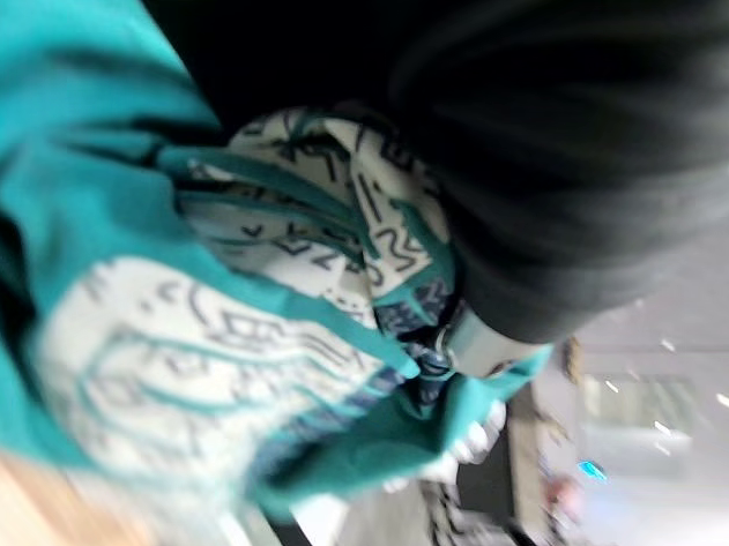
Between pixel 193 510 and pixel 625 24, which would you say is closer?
pixel 625 24

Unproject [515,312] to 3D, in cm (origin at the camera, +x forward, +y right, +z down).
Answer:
(9.3, 4.1, 1.1)

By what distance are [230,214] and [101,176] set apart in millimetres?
32

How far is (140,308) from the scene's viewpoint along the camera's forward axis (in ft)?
0.309

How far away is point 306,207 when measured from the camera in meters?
0.105

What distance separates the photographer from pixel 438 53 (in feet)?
0.226

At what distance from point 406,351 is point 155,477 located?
95 millimetres

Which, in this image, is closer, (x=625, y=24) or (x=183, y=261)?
(x=625, y=24)

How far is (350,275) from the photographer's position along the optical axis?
0.106m

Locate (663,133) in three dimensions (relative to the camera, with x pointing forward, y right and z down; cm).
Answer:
(5.6, 4.9, -2.3)

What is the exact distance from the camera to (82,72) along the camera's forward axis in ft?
0.308

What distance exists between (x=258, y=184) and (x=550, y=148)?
7.7cm

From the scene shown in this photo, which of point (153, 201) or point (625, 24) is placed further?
point (153, 201)

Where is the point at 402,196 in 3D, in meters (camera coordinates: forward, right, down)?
(0.094, 0.010, -0.020)

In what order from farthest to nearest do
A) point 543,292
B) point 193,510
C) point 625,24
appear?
point 193,510
point 543,292
point 625,24

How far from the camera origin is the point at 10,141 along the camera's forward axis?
8.9 centimetres

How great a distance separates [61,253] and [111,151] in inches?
1.23

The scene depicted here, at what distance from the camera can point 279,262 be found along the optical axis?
103 mm

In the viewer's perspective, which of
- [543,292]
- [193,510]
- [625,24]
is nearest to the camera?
[625,24]

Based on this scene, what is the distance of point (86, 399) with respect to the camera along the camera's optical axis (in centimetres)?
9.6

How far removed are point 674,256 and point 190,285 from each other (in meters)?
0.117

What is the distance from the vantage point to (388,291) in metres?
0.105

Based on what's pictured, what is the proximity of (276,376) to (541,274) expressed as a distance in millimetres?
83
